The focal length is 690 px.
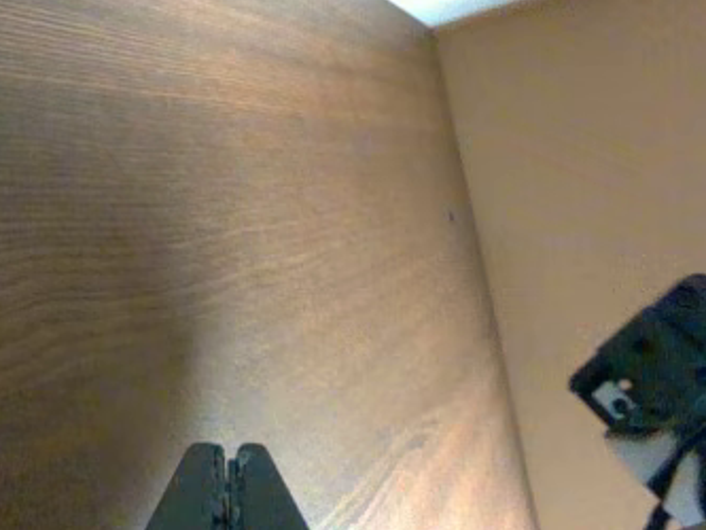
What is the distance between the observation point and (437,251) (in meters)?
0.752

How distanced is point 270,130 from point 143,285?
6.85 inches

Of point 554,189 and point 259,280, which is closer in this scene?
point 259,280

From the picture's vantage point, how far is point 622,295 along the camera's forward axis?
3.092ft

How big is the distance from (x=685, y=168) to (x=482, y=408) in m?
0.389

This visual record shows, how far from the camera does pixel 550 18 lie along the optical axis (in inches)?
36.27

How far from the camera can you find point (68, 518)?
0.228m

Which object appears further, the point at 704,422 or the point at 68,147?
the point at 68,147

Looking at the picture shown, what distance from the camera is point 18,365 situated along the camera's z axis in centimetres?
21.7

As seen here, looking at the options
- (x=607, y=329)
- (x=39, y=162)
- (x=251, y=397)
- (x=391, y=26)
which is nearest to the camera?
(x=39, y=162)

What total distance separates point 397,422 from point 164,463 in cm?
28.9

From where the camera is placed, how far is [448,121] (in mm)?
944

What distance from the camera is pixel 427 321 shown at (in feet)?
2.198

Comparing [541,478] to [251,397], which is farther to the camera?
[541,478]

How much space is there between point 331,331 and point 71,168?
24.0 cm

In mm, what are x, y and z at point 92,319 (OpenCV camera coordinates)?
(-100, 21, 254)

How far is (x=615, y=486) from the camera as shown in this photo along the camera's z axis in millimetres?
971

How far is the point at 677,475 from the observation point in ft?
0.751

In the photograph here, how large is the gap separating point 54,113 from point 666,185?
0.827 metres

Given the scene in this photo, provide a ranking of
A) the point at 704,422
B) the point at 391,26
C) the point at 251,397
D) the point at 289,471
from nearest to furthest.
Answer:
the point at 704,422 → the point at 251,397 → the point at 289,471 → the point at 391,26

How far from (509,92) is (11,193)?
82.1cm

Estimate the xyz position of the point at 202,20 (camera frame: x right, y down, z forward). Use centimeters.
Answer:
(-8.4, -13.7, 37.0)

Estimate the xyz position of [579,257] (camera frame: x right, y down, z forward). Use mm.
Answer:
(287, -12, 952)
